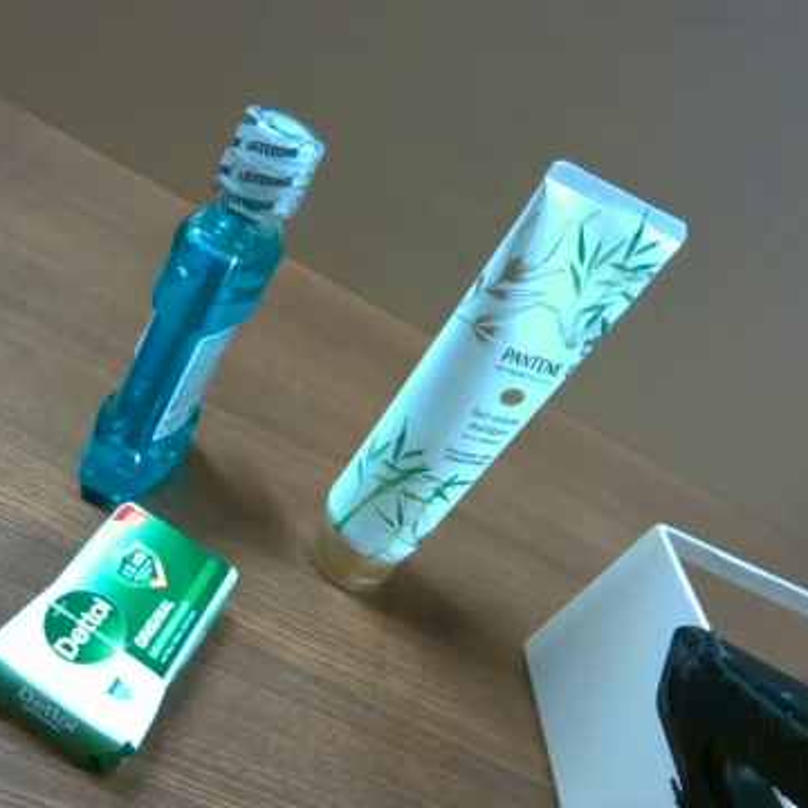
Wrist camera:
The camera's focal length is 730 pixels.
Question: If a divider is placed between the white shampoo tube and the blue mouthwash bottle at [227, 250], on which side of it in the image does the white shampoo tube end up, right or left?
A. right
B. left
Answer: A

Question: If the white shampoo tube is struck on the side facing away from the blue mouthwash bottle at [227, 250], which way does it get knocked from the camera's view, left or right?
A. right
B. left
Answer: B

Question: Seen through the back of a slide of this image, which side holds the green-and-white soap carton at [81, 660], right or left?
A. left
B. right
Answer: B

